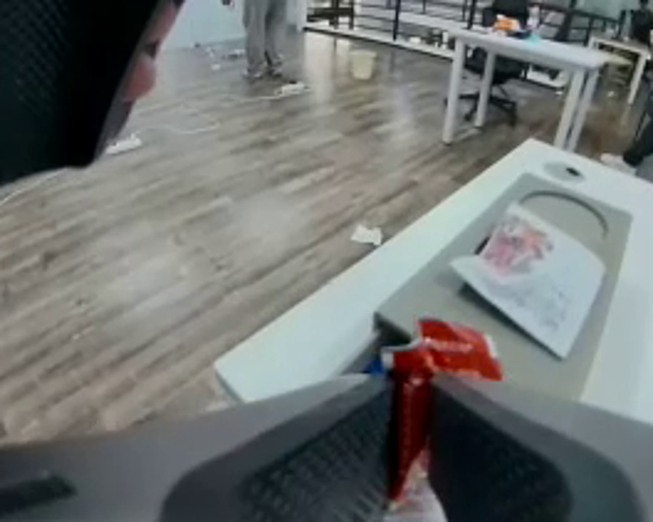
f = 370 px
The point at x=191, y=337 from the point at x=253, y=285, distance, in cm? 28.4 cm
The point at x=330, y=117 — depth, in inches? 102.4 in
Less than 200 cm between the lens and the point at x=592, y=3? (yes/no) no
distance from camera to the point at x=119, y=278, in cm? 141.5 cm
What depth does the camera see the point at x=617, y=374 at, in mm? 231 mm
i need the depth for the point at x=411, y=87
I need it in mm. 3202 mm
